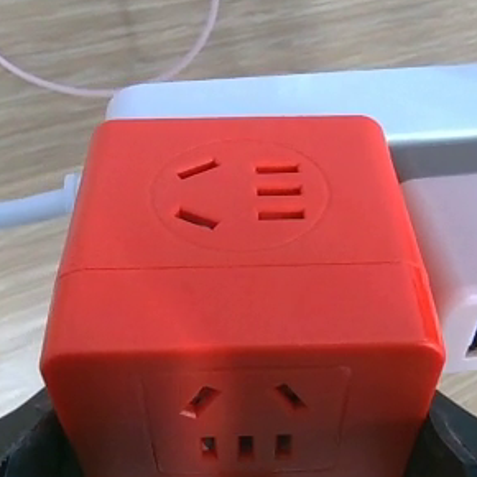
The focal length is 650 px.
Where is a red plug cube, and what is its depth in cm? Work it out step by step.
Position in the image: (245, 352)
Opposite edges: (49, 324), (435, 317)
Size in the image = √((435 − 49)² + (324 − 317)²) = 386 px
Actual size ≈ 5.6 cm
Distance = focal length × actual size ÷ size in the image = 650 × 5.6 ÷ 386 = 9.4 cm
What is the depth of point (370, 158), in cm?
11.5
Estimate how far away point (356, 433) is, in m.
0.10
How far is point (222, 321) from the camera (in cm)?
9.2
